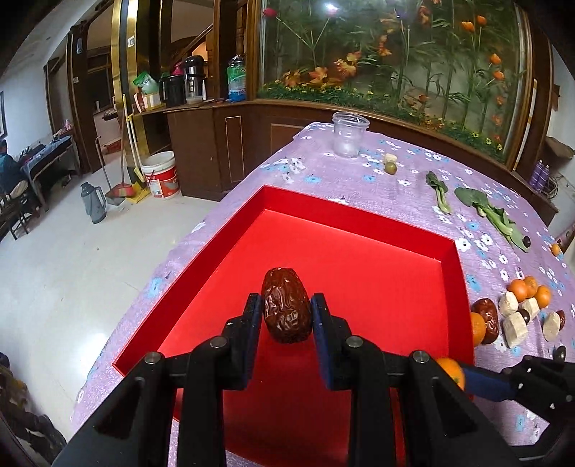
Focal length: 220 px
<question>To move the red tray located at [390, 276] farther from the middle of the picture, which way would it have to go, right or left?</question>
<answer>Right</answer>
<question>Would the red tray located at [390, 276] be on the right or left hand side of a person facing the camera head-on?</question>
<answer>Left</answer>
